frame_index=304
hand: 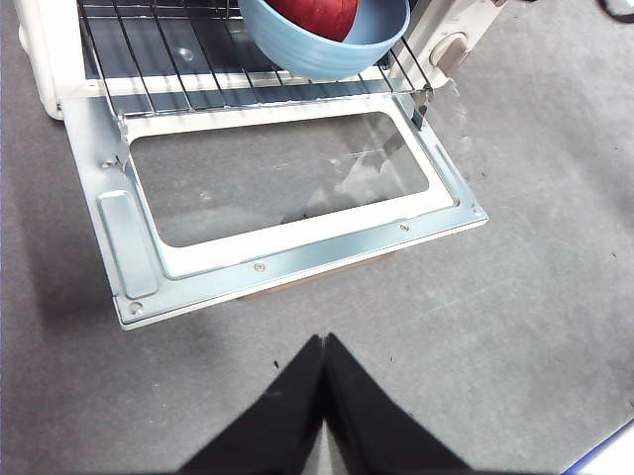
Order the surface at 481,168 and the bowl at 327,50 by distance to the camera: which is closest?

The closer one is the bowl at 327,50.

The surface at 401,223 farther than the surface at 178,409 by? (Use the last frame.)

Looks like 0.075 m.

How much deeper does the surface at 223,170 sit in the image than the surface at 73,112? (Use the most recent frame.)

0.068 m behind.

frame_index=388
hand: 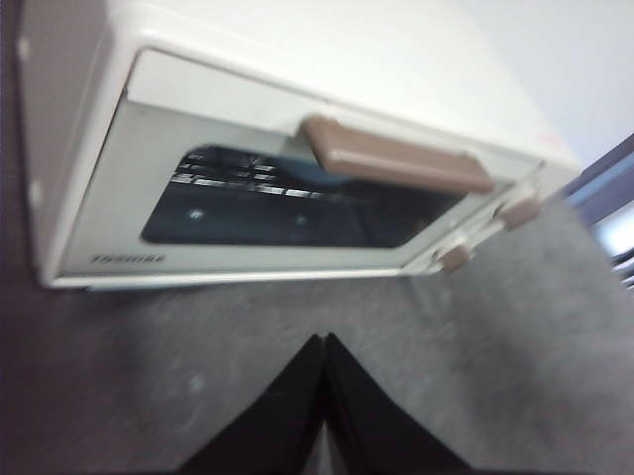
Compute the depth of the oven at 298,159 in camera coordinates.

It's 0.238 m away.

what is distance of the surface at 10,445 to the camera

That's 0.234 m.

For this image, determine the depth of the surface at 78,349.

0.279 m from the camera.

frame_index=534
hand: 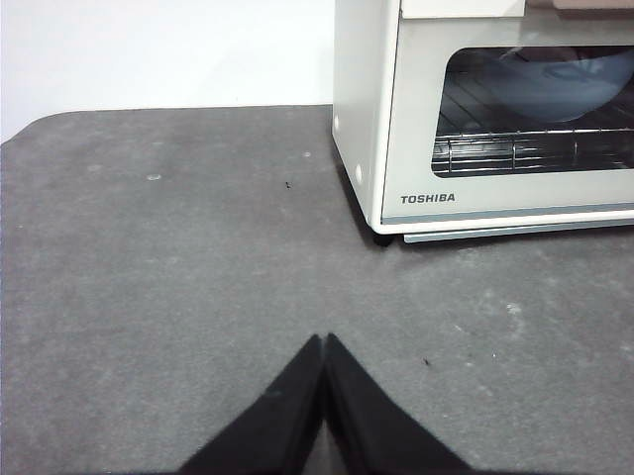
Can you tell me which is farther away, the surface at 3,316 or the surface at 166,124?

The surface at 166,124 is further.

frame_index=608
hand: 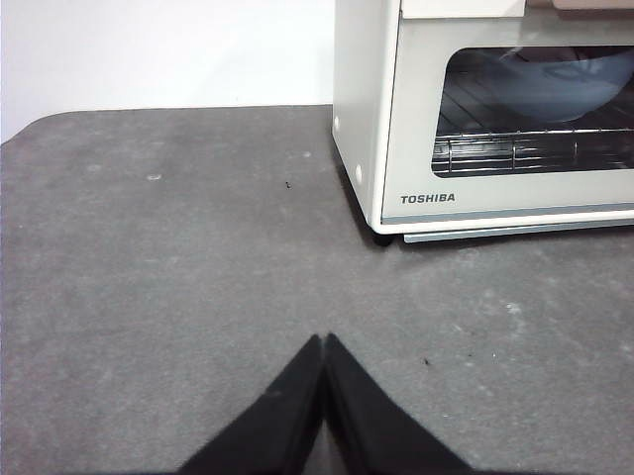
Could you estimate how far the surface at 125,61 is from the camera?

The surface at 125,61 sits about 0.656 m away.

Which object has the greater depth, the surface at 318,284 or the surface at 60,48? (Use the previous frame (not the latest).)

The more distant is the surface at 60,48.

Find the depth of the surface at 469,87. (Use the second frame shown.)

Roughly 0.315 m.

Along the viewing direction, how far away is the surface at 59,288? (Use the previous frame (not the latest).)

Roughly 0.334 m.

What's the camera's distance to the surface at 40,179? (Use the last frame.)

The camera is 0.489 m from the surface at 40,179.

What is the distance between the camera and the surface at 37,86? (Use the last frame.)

0.658 m or so.

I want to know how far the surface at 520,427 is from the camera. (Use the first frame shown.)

0.351 m from the camera.

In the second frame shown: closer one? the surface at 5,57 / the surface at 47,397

The surface at 47,397 is closer to the camera.

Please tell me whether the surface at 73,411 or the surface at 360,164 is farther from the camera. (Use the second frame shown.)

My answer is the surface at 73,411.

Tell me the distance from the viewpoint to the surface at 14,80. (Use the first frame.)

Its depth is about 0.345 m.

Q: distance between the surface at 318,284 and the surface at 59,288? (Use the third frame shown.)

Approximately 0.191 m.

